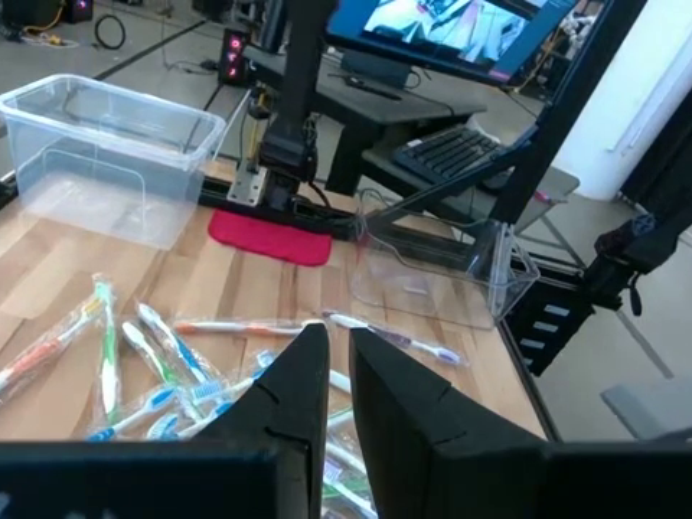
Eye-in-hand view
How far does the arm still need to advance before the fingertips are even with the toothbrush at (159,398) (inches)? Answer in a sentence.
Along the gripper's pointing direction, the toothbrush at (159,398) lies ahead of the fingertips by 10.5in.
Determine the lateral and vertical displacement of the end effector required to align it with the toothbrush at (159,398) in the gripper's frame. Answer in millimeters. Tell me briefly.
Move 139mm left and 211mm down.
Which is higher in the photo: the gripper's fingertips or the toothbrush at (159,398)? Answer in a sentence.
The gripper's fingertips are higher in the photo.
